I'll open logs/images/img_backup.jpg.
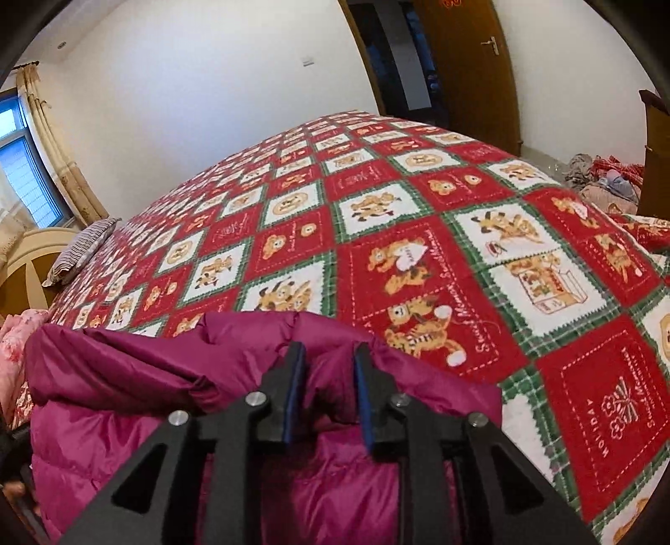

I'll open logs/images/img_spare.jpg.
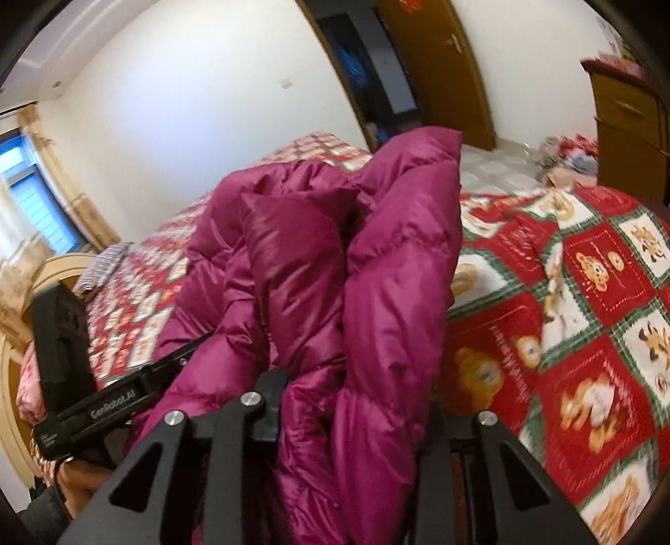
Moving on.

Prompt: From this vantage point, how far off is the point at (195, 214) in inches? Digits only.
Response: 38.4

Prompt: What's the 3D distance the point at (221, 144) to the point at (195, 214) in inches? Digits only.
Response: 50.4

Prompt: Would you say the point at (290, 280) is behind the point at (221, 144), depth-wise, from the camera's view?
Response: nope

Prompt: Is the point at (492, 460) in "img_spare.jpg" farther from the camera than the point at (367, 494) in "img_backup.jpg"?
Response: nope

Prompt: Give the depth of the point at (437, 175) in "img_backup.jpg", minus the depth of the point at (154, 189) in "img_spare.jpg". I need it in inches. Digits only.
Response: -62.4

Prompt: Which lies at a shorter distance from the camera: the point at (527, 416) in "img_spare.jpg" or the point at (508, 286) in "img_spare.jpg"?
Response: point at (527, 416) in "img_spare.jpg"

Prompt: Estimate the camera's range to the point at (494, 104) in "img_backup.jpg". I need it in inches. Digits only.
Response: 51.4

